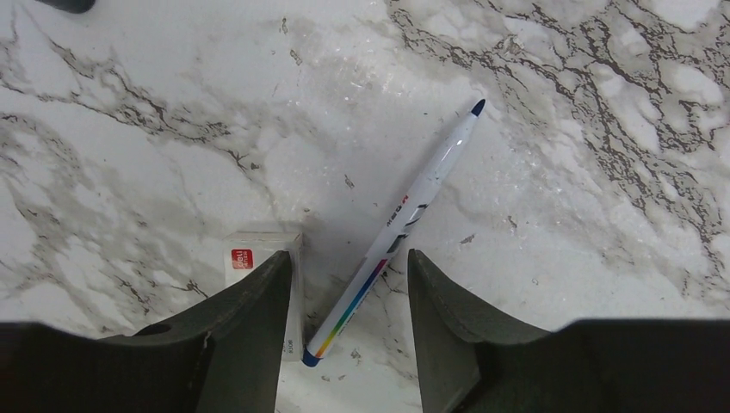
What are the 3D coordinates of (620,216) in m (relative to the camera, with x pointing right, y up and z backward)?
(0.102, -0.002, -0.150)

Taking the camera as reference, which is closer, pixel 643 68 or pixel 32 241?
pixel 643 68

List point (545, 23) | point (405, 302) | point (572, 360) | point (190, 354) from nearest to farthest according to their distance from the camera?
1. point (572, 360)
2. point (190, 354)
3. point (545, 23)
4. point (405, 302)

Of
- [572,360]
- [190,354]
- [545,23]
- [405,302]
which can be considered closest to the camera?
[572,360]

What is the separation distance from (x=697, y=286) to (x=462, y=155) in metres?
0.113

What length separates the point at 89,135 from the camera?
162 mm

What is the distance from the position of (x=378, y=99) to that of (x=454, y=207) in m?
0.054

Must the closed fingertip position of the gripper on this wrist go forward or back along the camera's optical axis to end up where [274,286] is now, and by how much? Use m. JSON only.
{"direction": "back", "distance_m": 0.038}

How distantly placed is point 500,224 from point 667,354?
0.126 meters

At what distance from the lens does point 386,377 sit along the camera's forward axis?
0.176 m

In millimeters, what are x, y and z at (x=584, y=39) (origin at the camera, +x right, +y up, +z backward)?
(80, 64, -137)

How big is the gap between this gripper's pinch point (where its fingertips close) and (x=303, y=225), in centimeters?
2.8

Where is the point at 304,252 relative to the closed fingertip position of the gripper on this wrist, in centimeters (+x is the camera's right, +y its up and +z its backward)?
(-2.1, 0.0, -1.6)

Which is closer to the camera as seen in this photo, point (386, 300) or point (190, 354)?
point (190, 354)

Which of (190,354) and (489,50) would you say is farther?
(489,50)

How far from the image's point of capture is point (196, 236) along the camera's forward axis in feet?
0.551

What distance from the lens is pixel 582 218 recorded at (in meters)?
0.151

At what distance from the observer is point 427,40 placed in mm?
142

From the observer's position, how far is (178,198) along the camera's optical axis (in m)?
0.165

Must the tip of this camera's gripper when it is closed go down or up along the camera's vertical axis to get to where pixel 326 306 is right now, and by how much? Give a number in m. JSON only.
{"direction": "down", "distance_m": 0.025}

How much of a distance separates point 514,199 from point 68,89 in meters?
0.194

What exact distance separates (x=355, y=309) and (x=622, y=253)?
0.115 meters

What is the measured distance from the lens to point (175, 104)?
0.510ft

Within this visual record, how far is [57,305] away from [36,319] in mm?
15

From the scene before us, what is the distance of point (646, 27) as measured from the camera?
0.441ft

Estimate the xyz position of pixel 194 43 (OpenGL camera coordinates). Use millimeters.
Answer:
(-70, 68, -149)

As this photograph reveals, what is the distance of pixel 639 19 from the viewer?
0.134m
